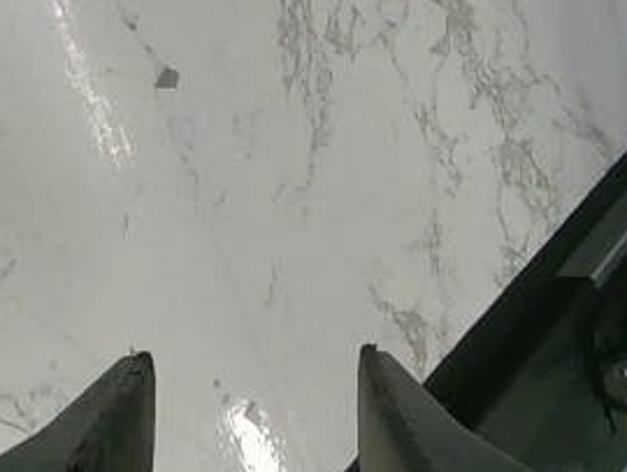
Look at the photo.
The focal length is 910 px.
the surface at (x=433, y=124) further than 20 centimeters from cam yes
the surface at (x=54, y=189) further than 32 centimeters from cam no
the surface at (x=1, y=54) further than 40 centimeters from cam no
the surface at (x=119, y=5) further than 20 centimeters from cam yes
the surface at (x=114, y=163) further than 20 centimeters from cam yes
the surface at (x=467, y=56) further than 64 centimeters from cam no
